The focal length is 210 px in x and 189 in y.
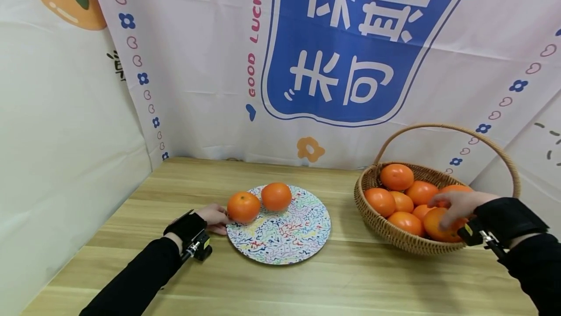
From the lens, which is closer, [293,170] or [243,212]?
[243,212]

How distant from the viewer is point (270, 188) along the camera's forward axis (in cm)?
52.0

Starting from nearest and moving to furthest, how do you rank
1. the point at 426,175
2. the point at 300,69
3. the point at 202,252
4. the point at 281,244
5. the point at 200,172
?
1. the point at 202,252
2. the point at 281,244
3. the point at 300,69
4. the point at 426,175
5. the point at 200,172

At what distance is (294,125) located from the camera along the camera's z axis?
617mm

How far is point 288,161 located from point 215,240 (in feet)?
1.189

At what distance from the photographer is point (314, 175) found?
0.704m

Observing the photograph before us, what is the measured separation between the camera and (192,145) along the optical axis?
0.696 meters

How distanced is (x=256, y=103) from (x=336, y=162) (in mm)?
336

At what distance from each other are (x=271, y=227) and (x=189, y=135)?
420 millimetres

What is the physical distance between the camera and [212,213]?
43.1cm

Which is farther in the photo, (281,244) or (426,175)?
(426,175)

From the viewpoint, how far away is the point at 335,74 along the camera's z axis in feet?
1.659

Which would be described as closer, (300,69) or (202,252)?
(202,252)

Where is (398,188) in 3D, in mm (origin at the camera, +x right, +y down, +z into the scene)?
(274, 83, 522)

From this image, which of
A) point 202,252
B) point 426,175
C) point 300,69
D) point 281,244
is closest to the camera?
point 202,252

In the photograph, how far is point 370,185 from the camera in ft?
1.913

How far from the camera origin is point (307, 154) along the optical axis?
0.696m

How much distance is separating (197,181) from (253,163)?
0.634ft

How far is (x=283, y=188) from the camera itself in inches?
20.72

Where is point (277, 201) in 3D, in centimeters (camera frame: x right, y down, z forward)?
(-2.5, 12.1, 52.7)

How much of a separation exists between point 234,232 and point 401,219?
1.212 feet

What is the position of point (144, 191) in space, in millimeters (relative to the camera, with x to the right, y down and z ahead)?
(-387, 98, 573)

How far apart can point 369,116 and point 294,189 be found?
12.90 inches
